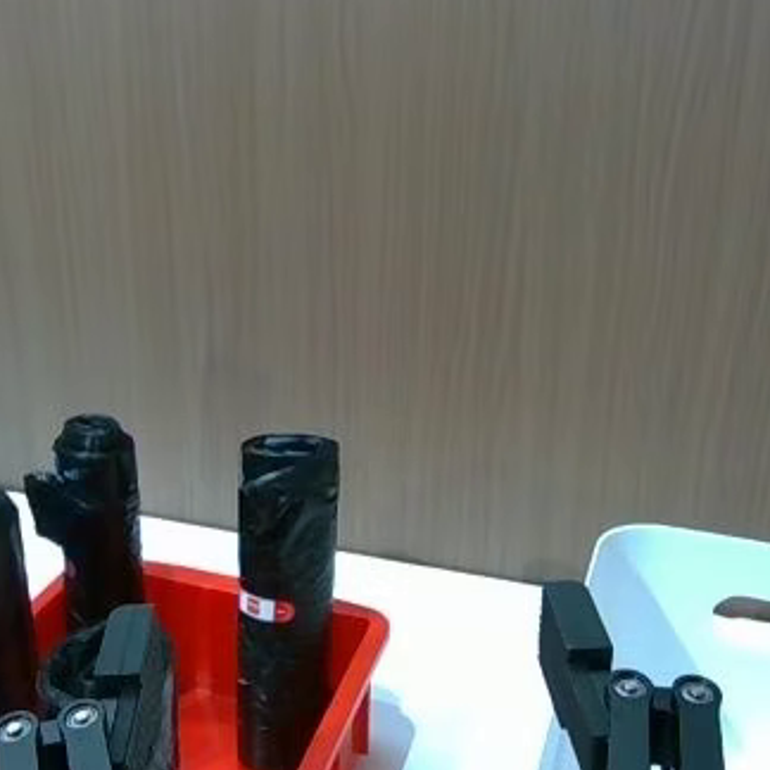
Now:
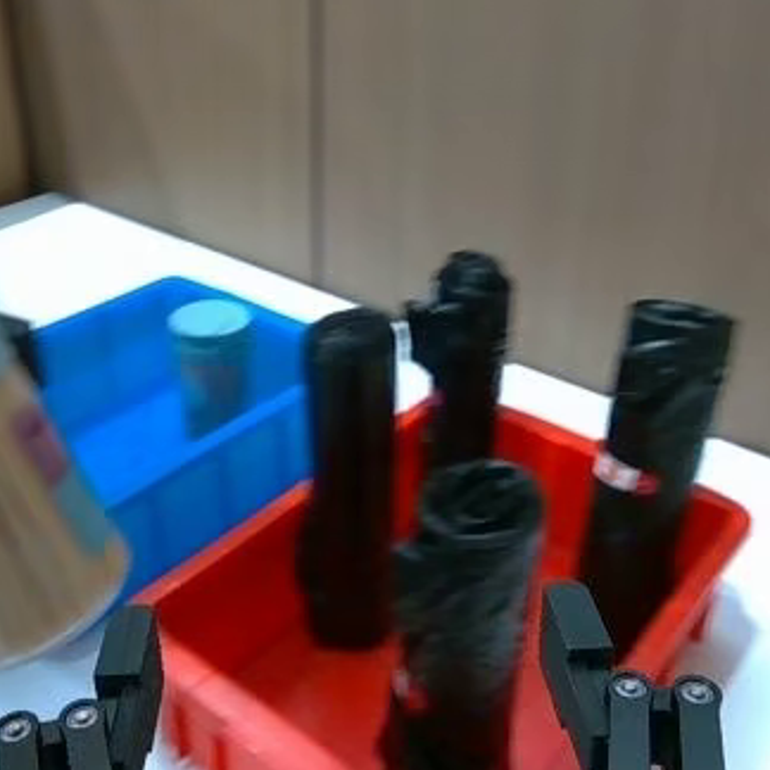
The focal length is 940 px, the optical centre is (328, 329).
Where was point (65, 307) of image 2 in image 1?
out of view
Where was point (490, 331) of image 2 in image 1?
[118, 490]
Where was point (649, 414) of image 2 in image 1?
[277, 543]
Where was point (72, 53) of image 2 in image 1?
out of view
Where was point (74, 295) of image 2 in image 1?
out of view
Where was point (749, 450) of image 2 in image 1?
[386, 559]
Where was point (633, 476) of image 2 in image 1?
[270, 606]
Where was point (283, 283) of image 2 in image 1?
out of view
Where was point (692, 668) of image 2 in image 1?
out of view
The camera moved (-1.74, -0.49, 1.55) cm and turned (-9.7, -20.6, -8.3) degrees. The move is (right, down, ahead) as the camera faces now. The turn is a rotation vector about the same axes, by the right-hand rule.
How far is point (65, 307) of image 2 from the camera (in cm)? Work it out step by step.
Same point in image 1: out of view, so can't triangulate
Depth ≈ 76.9 cm
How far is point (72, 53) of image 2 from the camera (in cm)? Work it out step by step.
Same point in image 1: out of view, so can't triangulate
Depth ≈ 89.1 cm
